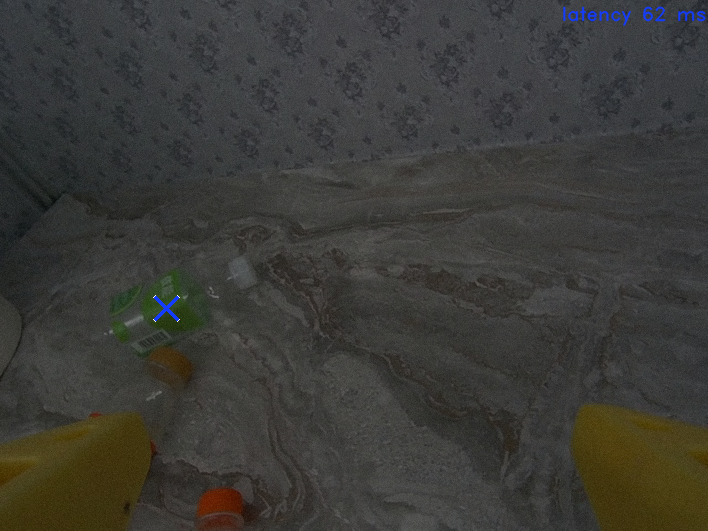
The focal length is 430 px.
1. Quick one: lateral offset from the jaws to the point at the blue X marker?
It's 17.5 centimeters left.
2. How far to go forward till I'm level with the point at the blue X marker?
About 27.5 centimeters along the axis.
